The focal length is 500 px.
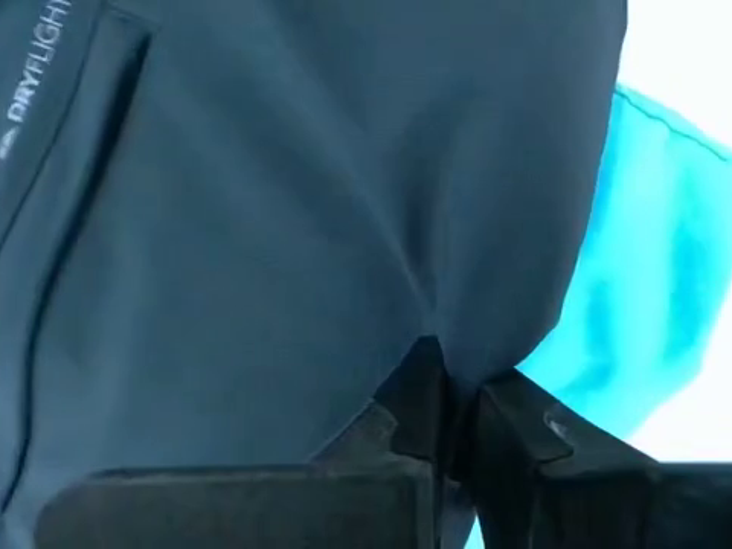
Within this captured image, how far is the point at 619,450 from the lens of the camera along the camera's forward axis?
0.058 meters

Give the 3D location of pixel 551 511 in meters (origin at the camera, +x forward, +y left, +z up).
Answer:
(0.052, -0.020, -0.026)

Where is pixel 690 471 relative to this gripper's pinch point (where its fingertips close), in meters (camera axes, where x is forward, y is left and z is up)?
(-0.075, -0.004, 0.006)

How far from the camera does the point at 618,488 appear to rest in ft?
0.124

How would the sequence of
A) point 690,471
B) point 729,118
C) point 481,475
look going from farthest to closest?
point 729,118 > point 481,475 > point 690,471

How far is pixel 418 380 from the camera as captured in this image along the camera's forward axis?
83 millimetres

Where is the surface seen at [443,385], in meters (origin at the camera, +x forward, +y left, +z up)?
(0.082, -0.013, -0.019)

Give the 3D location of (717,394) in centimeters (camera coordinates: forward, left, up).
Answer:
(18.1, -13.7, -4.7)

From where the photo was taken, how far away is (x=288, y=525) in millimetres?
36

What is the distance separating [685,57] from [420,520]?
0.198m

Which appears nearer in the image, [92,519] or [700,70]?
[92,519]

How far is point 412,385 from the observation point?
8.1 cm

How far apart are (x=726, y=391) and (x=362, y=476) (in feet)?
0.670

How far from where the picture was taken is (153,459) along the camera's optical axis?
0.579 ft

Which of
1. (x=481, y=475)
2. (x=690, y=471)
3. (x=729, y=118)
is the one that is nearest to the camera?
(x=690, y=471)

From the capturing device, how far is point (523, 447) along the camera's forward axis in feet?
0.197

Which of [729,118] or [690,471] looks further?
[729,118]

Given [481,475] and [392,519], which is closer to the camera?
[392,519]

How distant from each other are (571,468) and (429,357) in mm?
43

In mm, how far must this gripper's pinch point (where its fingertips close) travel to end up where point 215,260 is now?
98

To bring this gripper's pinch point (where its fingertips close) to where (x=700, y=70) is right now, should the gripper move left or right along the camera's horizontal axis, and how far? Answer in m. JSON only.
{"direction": "right", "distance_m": 0.102}

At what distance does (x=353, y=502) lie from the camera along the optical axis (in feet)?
0.116

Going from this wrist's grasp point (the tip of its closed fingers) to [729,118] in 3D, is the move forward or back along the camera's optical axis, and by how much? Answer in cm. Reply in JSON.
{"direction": "forward", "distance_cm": 6.0}

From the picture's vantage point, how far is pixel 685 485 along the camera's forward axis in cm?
3.3

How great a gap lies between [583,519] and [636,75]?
0.178 metres

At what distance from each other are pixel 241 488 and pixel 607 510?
3.0 cm

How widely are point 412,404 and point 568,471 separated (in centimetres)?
2.6
